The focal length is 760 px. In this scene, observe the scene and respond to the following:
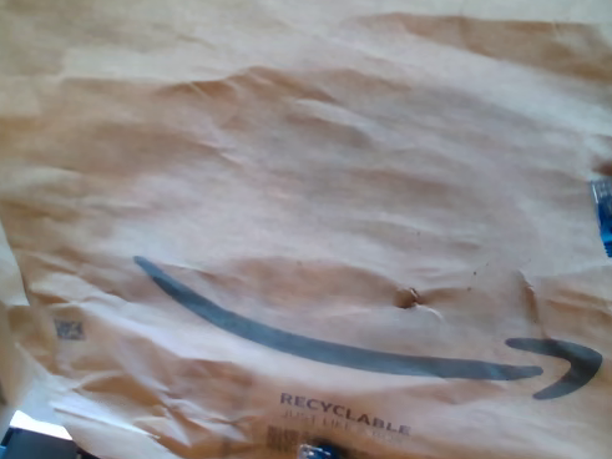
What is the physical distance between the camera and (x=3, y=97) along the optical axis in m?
0.360

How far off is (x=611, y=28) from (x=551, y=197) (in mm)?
100

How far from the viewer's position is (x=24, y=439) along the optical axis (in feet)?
8.605

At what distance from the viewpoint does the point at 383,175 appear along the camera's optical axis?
348mm

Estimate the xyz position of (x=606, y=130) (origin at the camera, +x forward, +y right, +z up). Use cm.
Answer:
(30.0, 11.9, 3.9)

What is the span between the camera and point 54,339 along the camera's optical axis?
20.78 inches

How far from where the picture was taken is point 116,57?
321 millimetres

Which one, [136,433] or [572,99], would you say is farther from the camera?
[136,433]

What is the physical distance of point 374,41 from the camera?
284mm

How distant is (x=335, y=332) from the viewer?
45.8cm

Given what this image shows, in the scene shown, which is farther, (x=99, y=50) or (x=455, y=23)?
(x=99, y=50)

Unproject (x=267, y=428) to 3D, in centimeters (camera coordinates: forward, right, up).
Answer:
(55.8, -2.8, -14.6)

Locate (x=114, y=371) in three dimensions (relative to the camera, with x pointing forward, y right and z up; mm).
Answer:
(545, -136, -101)

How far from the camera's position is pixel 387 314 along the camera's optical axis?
43.6 cm

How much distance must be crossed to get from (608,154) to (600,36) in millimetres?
67

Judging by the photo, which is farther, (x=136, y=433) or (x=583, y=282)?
(x=136, y=433)

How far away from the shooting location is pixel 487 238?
371 mm

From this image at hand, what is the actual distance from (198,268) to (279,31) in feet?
0.617

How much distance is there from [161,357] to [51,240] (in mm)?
120

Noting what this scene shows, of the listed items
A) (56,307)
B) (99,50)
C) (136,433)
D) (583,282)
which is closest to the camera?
(99,50)

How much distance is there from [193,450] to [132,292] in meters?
0.173

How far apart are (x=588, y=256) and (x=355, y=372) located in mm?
177

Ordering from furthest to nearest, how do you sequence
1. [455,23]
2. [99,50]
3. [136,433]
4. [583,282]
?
[136,433] > [583,282] > [99,50] > [455,23]
